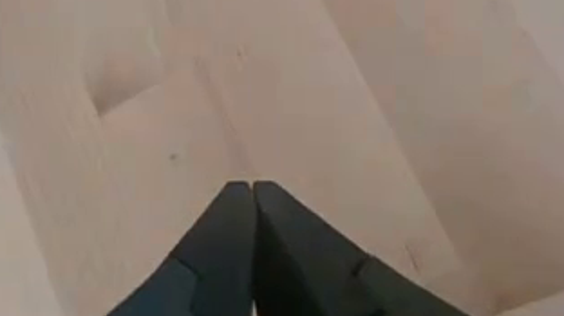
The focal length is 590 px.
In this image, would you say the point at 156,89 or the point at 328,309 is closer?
the point at 328,309

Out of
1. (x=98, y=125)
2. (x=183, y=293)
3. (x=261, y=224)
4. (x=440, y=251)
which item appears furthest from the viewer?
(x=98, y=125)

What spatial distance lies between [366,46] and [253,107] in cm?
4.5

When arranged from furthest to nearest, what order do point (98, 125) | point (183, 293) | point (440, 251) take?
point (98, 125) > point (440, 251) > point (183, 293)

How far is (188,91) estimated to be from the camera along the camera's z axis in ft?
0.738

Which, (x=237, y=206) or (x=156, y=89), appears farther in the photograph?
(x=156, y=89)

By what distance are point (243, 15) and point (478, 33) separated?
81mm

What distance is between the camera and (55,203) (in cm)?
24.0

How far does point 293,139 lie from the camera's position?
0.702ft

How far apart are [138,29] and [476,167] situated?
0.135m

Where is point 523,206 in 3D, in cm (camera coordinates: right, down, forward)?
(7.3, 1.5, 19.4)

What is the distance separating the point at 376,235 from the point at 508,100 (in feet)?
0.197

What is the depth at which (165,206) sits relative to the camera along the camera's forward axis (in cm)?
22.7

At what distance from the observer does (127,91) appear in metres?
0.233

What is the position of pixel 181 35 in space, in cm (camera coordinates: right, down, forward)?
(-4.0, -4.8, 22.6)

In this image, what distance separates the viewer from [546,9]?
0.193 m

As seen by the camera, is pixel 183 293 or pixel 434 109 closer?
pixel 183 293

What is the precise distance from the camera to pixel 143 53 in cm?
23.1

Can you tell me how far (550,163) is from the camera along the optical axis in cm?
19.3

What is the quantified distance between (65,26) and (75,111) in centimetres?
3.7

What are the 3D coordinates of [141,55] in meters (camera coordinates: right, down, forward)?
(-0.057, -0.042, 0.231)

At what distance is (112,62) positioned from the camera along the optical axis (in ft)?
0.768

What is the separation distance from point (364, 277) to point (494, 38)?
14.7 cm
